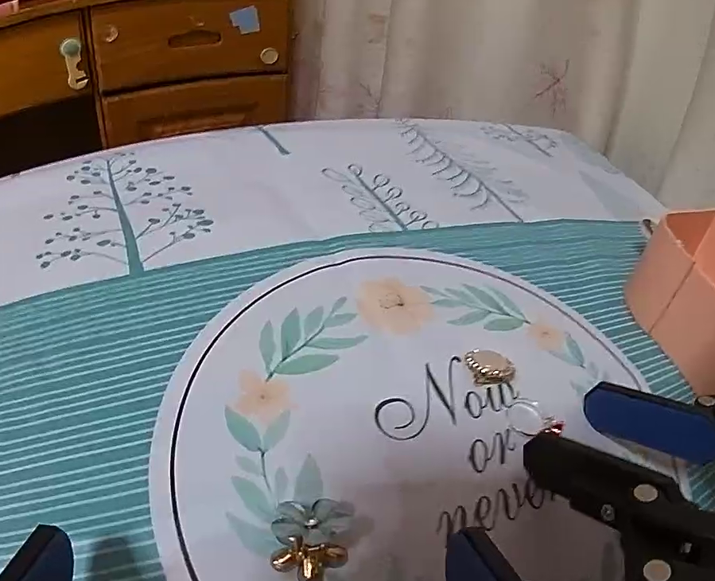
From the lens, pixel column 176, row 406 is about 144 millimetres away.
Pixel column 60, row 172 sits 252 millimetres from the camera.
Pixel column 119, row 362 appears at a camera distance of 154 millimetres.
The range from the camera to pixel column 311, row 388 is 159 millimetres.
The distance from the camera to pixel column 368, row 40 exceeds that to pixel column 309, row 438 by 508 millimetres.
